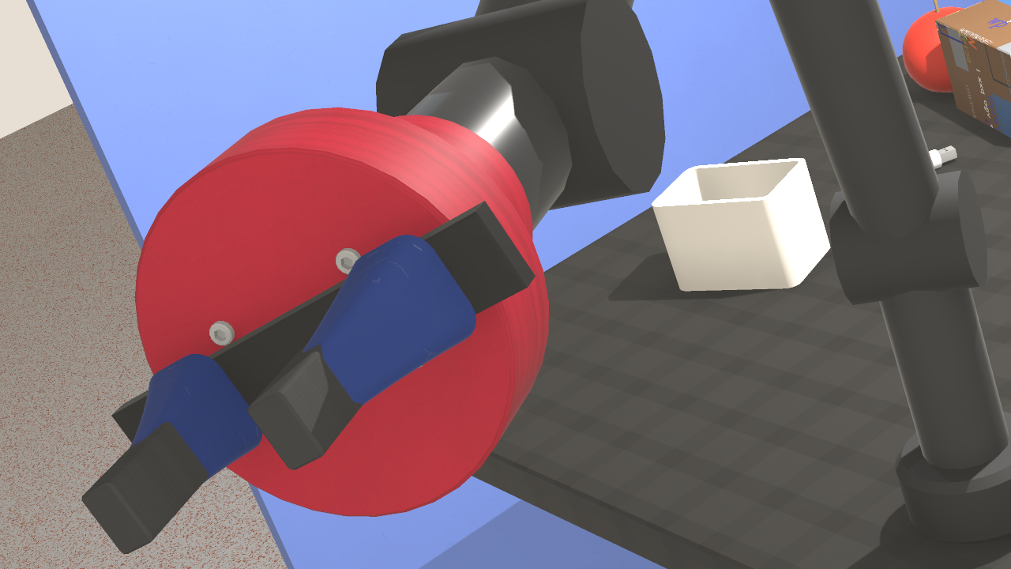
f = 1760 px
what depth is the bin near (742,227) at
Tell me briefly. Answer: Around 1134 mm.
what depth is the spot at pixel (563,325) at
Tell me briefly. Answer: Around 1205 mm.
what depth is the spot at pixel (291,397) at
Tell me briefly. Answer: Around 287 mm.
what depth is the spot at pixel (286,5) at
Tell me briefly. Answer: Around 1459 mm.
